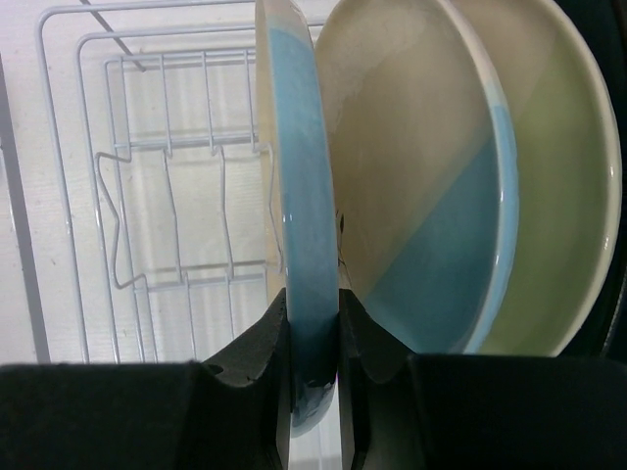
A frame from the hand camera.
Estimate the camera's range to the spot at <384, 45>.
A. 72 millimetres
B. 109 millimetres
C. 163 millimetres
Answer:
C.
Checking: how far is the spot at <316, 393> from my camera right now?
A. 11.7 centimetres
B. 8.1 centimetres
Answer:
A.
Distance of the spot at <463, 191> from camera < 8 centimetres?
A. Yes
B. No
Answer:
B.
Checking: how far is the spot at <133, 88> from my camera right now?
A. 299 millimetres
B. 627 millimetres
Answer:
A.
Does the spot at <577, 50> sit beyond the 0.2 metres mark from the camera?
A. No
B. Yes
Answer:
A.
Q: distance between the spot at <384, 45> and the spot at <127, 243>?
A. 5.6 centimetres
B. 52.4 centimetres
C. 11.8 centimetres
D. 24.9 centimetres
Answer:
D.
